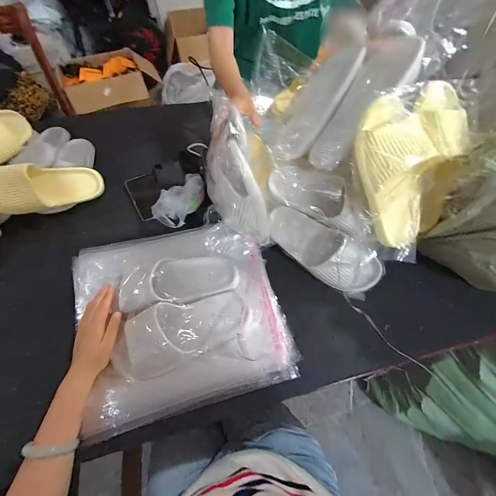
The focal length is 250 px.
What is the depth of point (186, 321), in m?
0.437
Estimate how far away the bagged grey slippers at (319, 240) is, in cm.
48.8
